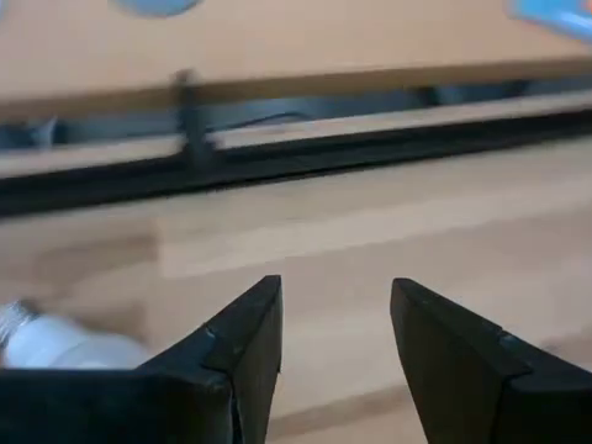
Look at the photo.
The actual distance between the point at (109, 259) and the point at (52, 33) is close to 6 inches.
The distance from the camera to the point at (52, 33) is 10 inches.
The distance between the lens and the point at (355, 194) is 10 inches.
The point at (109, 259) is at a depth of 9 inches.
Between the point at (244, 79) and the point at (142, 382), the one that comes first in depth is the point at (142, 382).
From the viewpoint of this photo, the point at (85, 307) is 8 inches away.
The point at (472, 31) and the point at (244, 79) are 8 inches apart.
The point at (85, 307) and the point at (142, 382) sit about 8 inches from each other.
